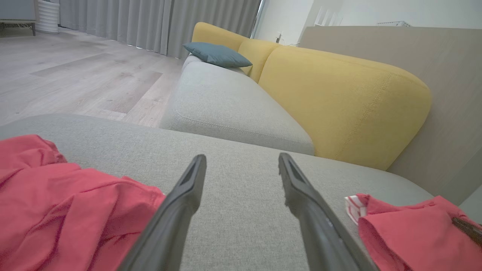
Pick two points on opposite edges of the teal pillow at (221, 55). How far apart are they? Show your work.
Real span ≈ 66.0 cm
Edge pixels: (183, 44), (252, 65)
Span in the image = sqrt((252 - 183)^2 + (65 - 44)^2) = 72 px
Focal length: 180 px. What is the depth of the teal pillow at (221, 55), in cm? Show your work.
Depth = focal length * real span / span in the image = 180 * 66.0 / 72 = 165.0 cm
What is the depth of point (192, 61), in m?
1.411
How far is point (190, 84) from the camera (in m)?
0.794
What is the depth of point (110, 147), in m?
0.282
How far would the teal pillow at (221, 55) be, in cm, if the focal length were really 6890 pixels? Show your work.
Depth = focal length * real span / span in the image = 6890 * 66.0 / 72 = 6315.8 cm
